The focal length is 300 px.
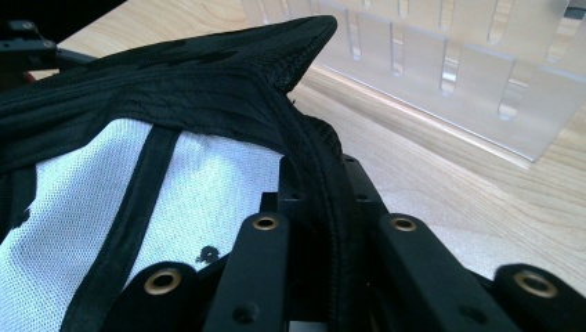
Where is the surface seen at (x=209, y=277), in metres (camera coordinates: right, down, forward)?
(-0.018, 0.025, 0.066)

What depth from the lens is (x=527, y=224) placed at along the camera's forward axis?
6.82 inches

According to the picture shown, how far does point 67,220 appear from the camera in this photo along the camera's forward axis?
193 mm

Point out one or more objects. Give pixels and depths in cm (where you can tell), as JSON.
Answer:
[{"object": "rack", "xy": [448, 62], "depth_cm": 18.7}, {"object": "cap", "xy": [172, 104]}]

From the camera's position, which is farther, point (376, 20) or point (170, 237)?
point (376, 20)

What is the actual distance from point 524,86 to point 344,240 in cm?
15.9

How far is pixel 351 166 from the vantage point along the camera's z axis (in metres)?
0.108

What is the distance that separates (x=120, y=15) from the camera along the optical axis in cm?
43.8

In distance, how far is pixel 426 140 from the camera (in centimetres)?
21.8

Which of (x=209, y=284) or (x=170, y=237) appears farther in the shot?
(x=170, y=237)

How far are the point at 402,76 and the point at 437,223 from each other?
109 mm

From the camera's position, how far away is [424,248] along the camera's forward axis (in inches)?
2.52

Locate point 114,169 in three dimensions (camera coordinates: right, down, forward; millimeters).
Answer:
(-123, 3, 206)

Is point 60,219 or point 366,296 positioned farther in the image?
point 60,219

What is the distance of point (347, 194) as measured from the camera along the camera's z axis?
0.267 feet

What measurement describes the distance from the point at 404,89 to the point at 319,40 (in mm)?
96

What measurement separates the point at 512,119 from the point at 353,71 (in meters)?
0.124

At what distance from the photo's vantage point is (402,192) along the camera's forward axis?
0.200 meters
